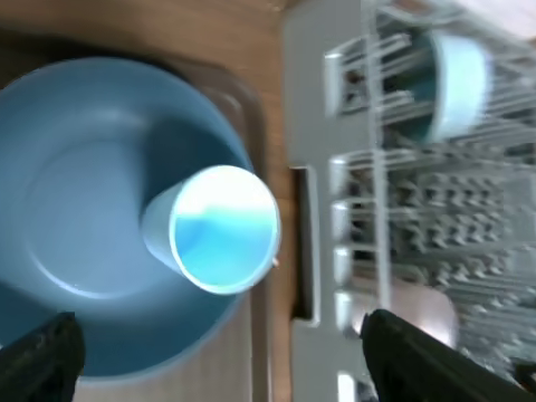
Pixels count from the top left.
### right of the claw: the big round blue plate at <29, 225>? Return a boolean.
false

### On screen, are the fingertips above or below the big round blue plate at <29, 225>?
below

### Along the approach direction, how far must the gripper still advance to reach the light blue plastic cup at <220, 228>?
about 0.162 metres

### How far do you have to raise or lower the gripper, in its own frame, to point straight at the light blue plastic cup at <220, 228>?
down: 0.064 metres

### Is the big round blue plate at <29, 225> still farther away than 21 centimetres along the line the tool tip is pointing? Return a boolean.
false

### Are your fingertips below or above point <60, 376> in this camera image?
above

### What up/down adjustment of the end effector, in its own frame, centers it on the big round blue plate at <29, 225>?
down: 0.047 metres

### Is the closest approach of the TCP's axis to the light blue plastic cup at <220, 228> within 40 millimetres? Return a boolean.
false

